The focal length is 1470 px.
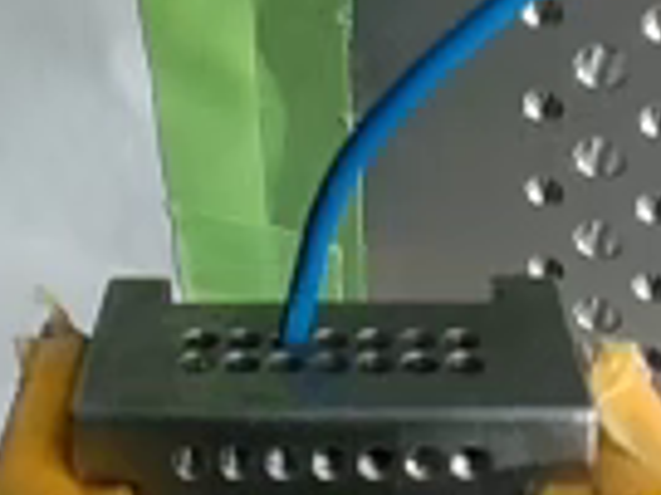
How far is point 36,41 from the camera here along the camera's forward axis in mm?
298

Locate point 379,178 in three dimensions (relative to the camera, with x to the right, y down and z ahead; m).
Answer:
(0.009, -0.013, 0.285)

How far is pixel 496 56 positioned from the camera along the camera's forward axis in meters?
0.254

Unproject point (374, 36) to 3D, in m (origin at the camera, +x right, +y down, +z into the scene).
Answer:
(0.008, -0.038, 0.261)

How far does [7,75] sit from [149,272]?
0.056 metres

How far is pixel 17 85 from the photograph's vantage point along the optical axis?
1.017 ft

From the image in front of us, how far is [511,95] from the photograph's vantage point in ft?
0.848

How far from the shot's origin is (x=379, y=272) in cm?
30.4

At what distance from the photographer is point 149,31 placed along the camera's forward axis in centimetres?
28.1

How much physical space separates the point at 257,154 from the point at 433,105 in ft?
0.140

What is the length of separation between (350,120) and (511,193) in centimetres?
3.3

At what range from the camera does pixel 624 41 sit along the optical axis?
0.796 feet

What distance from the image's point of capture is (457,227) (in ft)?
0.939

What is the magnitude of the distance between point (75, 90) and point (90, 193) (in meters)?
0.030

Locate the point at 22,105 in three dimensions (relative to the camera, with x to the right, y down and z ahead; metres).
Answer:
(-0.066, -0.030, 0.314)

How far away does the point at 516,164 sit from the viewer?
0.884 ft
